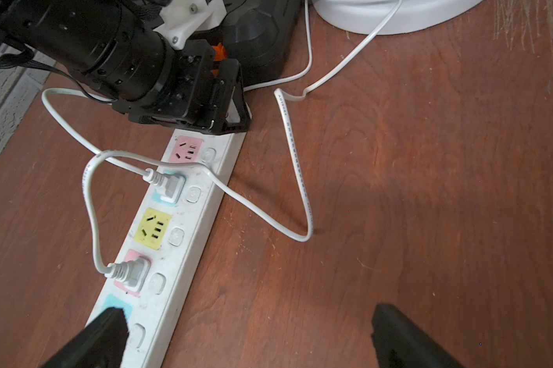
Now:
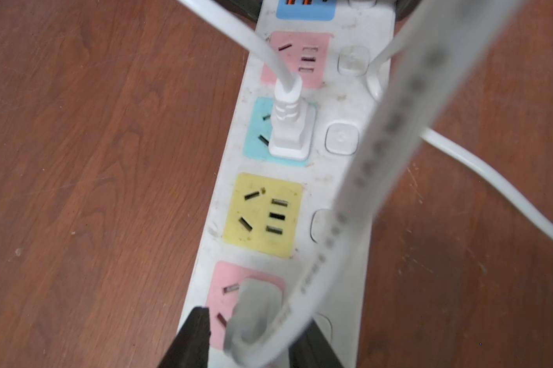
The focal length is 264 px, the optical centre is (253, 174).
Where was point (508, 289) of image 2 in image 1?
[283, 256]
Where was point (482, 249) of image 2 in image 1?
[274, 237]
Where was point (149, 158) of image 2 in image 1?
[126, 207]
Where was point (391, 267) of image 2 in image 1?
[233, 251]
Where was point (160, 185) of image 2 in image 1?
[130, 221]
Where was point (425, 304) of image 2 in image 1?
[246, 268]
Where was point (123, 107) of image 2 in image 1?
[116, 180]
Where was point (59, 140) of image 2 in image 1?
[83, 202]
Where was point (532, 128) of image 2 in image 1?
[304, 170]
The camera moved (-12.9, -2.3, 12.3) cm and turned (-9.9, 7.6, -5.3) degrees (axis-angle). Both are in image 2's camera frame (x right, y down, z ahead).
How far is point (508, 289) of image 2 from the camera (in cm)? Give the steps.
In image 1: (283, 256)
Lens distortion: small, but non-square pixels can throw off triangulation
Depth by eye ≈ 12.2 cm
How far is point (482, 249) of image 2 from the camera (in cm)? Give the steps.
In image 1: (274, 237)
Lens distortion: small
With the camera's turn undone = (274, 237) rotated by (9.9, -7.6, 5.3) degrees = (235, 190)
Disparity in x = 235 - 482 = -247 px
Pixels from centre = 235 - 253 = -18 px
Depth = (focal length · move right - pixels from centre · move ahead) / disparity = (264 · (-12.9) - (-18) · 12.3) / (-247) = (-3405.6 - (-221.4)) / (-247) = -3184.2 / (-247) = 12.9 cm
